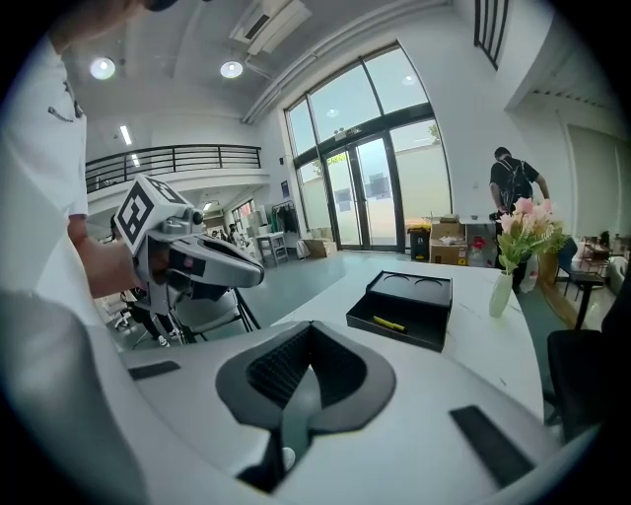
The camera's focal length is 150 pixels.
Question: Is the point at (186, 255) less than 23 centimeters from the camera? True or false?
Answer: True.

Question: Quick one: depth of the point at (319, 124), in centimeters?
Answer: Roughly 307.7 centimeters.

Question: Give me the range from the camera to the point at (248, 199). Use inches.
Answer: Its depth is about 217.6 inches.

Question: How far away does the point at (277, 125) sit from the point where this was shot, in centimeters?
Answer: It's about 354.9 centimeters away.

